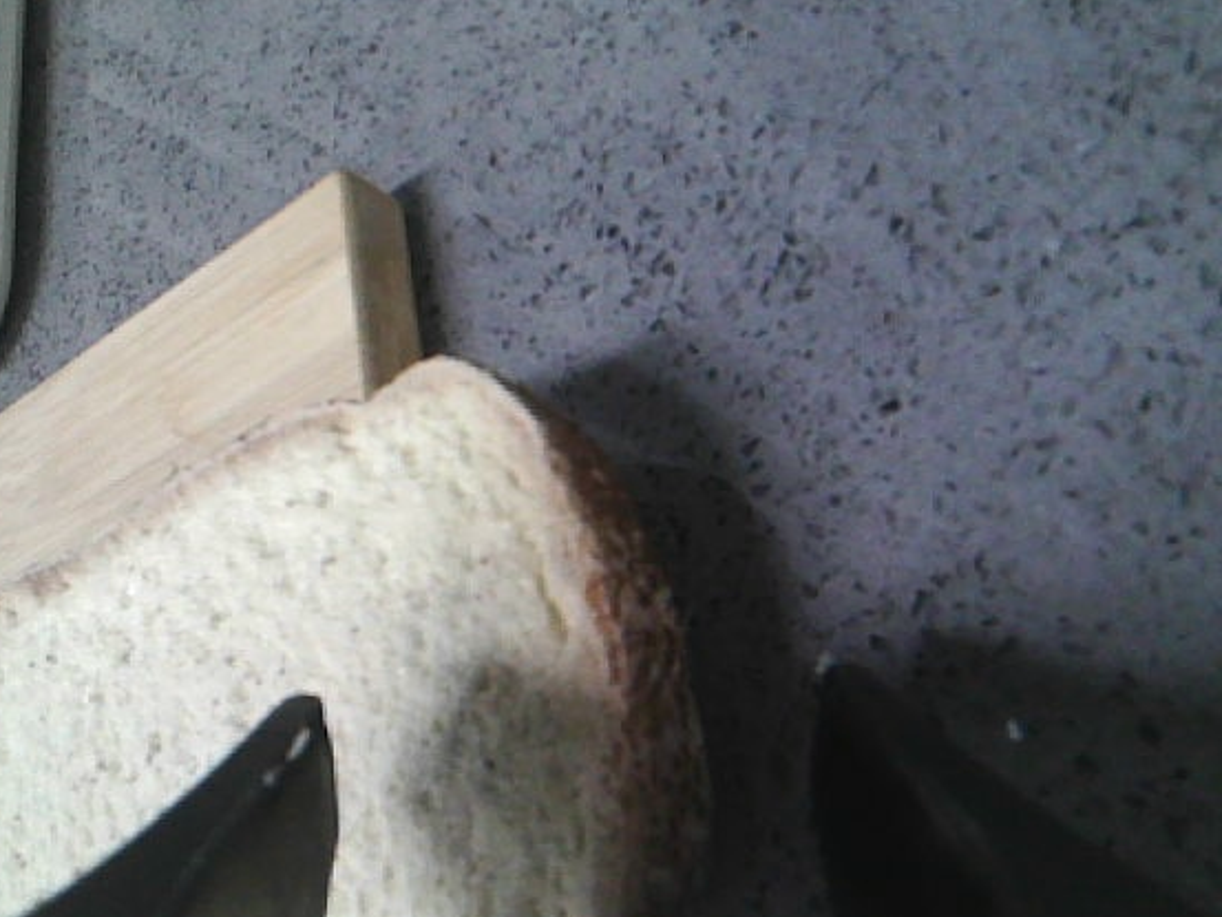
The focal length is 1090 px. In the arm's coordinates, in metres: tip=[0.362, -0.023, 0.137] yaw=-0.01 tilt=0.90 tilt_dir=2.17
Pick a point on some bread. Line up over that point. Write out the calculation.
Bread: pixel (423, 555)
Where the gripper would land: (615, 766)
Offset right in the image ≈ -0.029 m
Offset up in the image ≈ 0.028 m
Image right, in the arm's axes = (cos(yaw), sin(yaw)) = (cos(-0.01), sin(-0.01)) = (1.000, -0.010)
Image up, in the arm's axes = (-sin(yaw), cos(yaw)) = (0.010, 1.000)
Move = offset right × image right + offset up × image up = -0.029 × (1.000, -0.010) + 0.028 × (0.010, 1.000) = (-0.029, 0.028) m
New position = tip + move = (0.362, -0.023) + (-0.029, 0.028) = (0.333, 0.005) m
Length of the move = √((-0.029)² + 0.028²) = 0.040 m
Lined up to begin with (within 0.02 m)? 0.040 ≥ 0.02, so no
